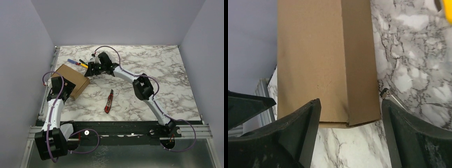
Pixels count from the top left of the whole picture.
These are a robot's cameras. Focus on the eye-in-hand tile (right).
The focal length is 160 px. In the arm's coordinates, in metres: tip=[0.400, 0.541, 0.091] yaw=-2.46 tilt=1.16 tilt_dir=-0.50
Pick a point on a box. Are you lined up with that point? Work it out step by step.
Box: at (327, 57)
Going straight down, the gripper lands at: (387, 102)
Gap right in the image: about -0.041 m
Gap up in the image: about 0.055 m
Image right, in the arm's axes = (cos(yaw), sin(yaw)) = (cos(-2.46), sin(-2.46)) = (-0.777, -0.630)
Image up, in the arm's axes = (-sin(yaw), cos(yaw)) = (0.630, -0.777)
Move = gap right * image right + gap up * image up = -0.041 * (-0.777, -0.630) + 0.055 * (0.630, -0.777) = (0.067, -0.017) m
New position = tip + move = (0.400, 0.541) + (0.067, -0.017) = (0.467, 0.524) m
Length of the move = sqrt(0.067^2 + (-0.017)^2) = 0.069 m
Lined up (within 0.02 m)? 0.069 >= 0.02, so no
